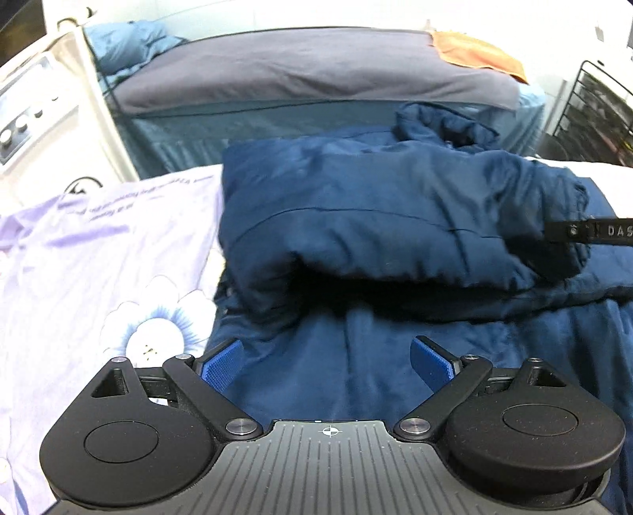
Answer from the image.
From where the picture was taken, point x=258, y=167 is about 27.6 centimetres away.
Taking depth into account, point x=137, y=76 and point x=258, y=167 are 104.9 centimetres apart.
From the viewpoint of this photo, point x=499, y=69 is 56.0 centimetres away.
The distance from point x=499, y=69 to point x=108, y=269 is 95.8 centimetres.
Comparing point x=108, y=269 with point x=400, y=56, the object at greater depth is point x=400, y=56.
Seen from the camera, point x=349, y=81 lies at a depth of 64.0 centimetres.
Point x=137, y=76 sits 78.4 centimetres from the camera.
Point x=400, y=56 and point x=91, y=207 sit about 82.1 centimetres from each other.
